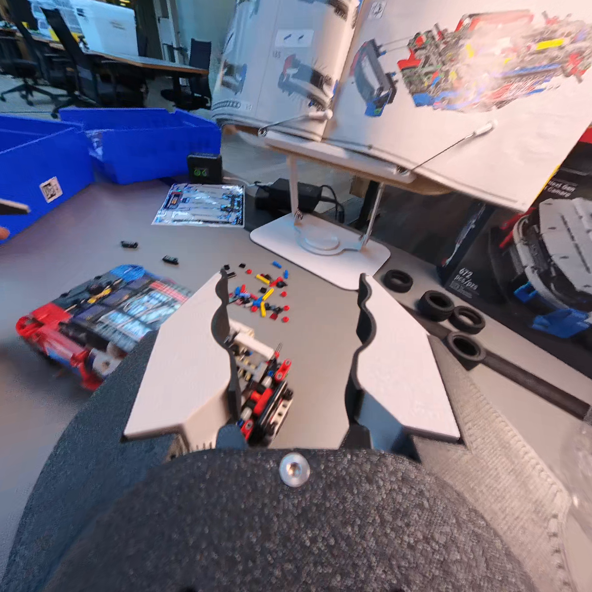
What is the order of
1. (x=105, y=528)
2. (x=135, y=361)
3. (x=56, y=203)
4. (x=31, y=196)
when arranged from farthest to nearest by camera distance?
(x=56, y=203) → (x=31, y=196) → (x=135, y=361) → (x=105, y=528)

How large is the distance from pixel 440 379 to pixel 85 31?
511.9 centimetres

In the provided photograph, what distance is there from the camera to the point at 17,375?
22.7 cm

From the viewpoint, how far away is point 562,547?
0.597 ft

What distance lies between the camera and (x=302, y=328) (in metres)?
0.31

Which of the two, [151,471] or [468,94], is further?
[468,94]

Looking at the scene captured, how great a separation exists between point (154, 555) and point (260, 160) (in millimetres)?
3576

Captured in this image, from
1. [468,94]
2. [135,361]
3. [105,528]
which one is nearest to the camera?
[105,528]

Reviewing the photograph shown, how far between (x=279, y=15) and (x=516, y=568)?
45.3 centimetres

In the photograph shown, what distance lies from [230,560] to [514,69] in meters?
0.39

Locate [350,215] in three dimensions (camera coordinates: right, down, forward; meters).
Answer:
(0.482, -0.718, 2.213)

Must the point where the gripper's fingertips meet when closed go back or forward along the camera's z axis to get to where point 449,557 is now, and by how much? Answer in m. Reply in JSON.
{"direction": "back", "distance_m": 0.113}

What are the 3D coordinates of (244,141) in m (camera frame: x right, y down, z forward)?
(-0.768, -2.281, 3.671)

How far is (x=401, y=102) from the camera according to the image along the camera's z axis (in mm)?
265

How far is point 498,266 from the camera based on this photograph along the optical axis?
0.33m

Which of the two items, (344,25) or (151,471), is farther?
(344,25)

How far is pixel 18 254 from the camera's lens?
34.4cm

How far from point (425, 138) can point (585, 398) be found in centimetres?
34.2

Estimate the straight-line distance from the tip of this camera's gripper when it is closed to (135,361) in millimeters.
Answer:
97

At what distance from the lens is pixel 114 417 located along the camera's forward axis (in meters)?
0.06

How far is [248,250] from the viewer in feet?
1.37

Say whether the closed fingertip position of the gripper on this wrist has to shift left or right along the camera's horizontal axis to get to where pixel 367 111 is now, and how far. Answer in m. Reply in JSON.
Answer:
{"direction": "right", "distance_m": 0.080}

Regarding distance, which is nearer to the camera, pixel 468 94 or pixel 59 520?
pixel 59 520

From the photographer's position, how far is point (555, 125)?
0.24 metres

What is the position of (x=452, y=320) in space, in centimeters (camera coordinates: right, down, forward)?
(21.5, 3.4, 34.1)

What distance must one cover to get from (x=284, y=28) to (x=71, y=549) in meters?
0.44

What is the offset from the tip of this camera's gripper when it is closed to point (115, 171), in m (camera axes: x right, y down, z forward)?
(-0.376, -0.245, 0.364)
